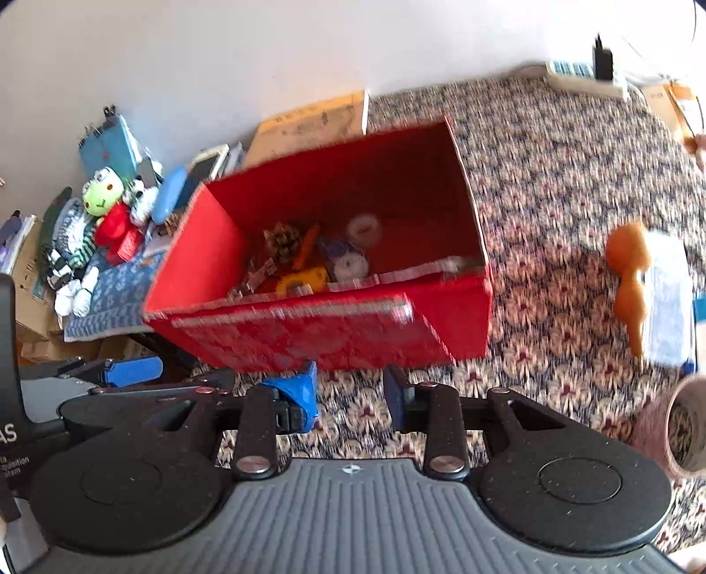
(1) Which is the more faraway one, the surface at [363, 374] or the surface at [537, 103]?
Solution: The surface at [537, 103] is farther.
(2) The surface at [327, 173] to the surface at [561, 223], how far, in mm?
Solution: 263 mm or so.
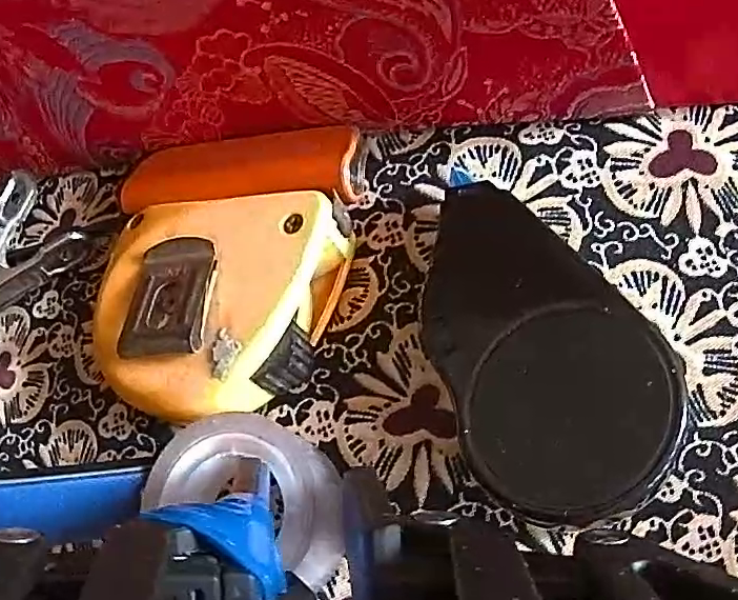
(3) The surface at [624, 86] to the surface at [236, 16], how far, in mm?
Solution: 88 mm or so.
